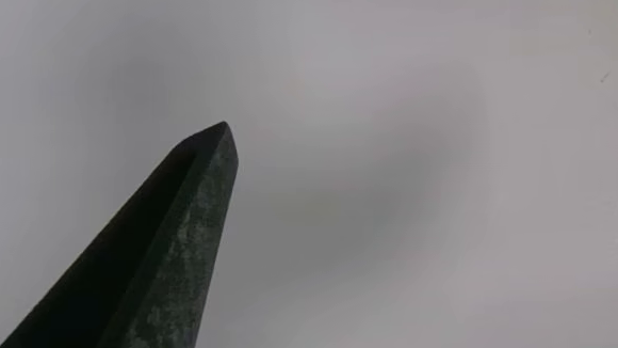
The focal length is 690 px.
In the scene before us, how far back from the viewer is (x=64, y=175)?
32.4 centimetres

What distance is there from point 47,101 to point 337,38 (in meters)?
0.134

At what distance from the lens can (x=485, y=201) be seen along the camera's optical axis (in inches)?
10.31

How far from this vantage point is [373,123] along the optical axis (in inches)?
11.00

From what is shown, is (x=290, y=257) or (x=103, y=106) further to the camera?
(x=103, y=106)

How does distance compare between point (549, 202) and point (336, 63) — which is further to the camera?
point (336, 63)

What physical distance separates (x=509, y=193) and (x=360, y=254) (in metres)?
0.064

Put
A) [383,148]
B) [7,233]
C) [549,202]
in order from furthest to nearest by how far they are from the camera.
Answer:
[7,233], [383,148], [549,202]

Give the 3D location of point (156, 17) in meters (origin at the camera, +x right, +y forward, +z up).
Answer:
(-0.064, 0.316, 0.068)

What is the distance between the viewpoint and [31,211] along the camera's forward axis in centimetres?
32.7

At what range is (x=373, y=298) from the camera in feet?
0.898

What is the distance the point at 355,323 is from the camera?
0.903ft

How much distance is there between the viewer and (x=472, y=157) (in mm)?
265

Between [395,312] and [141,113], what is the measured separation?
0.139 metres

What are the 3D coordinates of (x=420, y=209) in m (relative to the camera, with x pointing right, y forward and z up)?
(0.045, 0.270, -0.014)

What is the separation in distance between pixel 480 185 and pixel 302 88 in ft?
0.276

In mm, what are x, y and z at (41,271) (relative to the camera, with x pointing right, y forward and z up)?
(-113, 323, -42)

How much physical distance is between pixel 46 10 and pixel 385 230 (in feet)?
0.605

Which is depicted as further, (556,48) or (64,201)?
(64,201)

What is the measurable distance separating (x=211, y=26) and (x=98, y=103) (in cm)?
6.1

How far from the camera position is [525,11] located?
0.263 metres

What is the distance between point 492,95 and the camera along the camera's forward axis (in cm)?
26.4

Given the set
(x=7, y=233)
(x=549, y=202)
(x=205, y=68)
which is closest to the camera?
(x=549, y=202)
